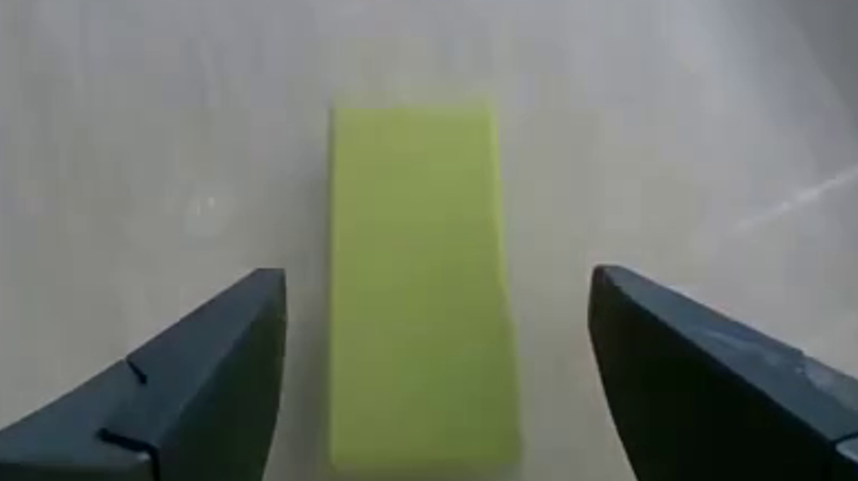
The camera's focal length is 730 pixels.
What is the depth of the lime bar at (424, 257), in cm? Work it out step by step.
Real size ≈ 6.5 cm
Opposite edges: (424, 105), (424, 475)
Size in the image = 475 - 105 = 370 px
Distance from the camera = focal length * real size / size in the image = 730 * 6.5 / 370 = 12.8 cm
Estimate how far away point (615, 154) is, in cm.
14.5
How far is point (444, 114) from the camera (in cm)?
13.6
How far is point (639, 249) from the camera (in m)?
0.139
